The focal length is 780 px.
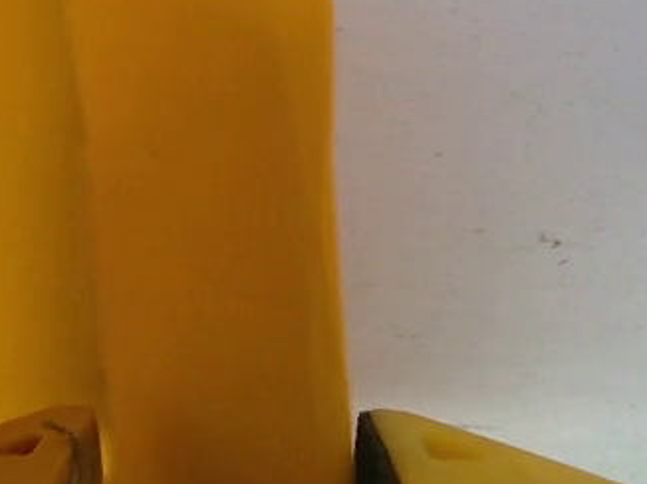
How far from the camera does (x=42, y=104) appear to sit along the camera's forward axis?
11.0 cm

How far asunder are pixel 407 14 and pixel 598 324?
6.1 cm

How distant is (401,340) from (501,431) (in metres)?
0.024

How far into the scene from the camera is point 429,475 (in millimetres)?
78

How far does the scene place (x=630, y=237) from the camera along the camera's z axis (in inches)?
5.40

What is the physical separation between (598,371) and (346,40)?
7.1 cm

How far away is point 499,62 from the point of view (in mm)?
127

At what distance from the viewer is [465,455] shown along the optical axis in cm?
8.3

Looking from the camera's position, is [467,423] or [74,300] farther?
[467,423]

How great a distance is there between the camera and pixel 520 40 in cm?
12.7

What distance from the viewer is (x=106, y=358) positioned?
11.6 centimetres

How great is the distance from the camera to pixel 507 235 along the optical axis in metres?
0.133

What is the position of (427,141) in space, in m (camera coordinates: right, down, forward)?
(0.017, -0.016, 0.127)

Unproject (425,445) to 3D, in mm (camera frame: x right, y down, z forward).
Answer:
(10, 21, 85)

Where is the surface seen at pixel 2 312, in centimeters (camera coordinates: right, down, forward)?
(-4.8, 1.1, 11.4)

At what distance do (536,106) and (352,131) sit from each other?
31 mm

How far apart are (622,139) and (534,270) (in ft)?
0.086

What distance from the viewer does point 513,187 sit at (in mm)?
131
